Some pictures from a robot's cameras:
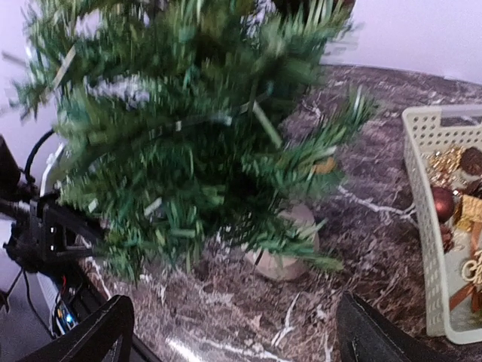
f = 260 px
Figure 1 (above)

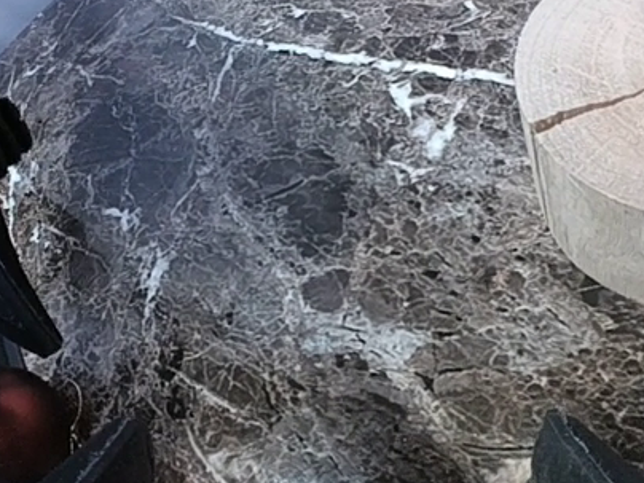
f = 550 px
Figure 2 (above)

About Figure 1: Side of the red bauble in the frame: right.
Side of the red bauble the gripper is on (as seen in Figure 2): right
